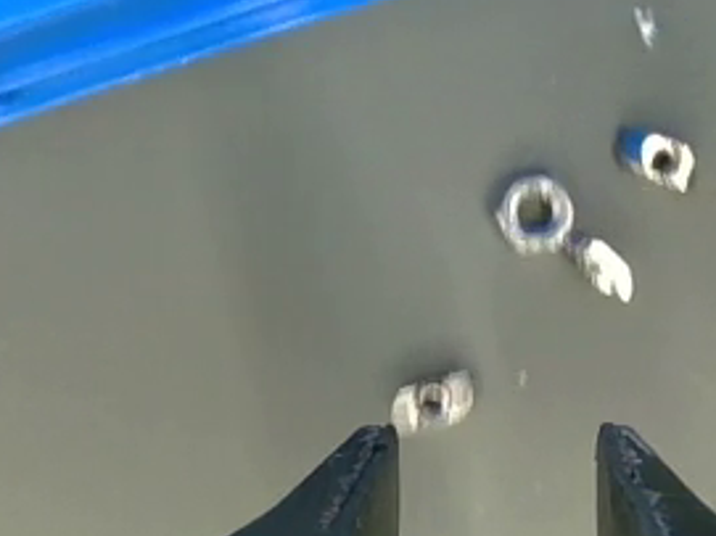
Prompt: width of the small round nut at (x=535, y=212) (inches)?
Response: about 0.6 in

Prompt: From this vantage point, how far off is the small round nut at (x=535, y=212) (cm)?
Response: about 19.5 cm

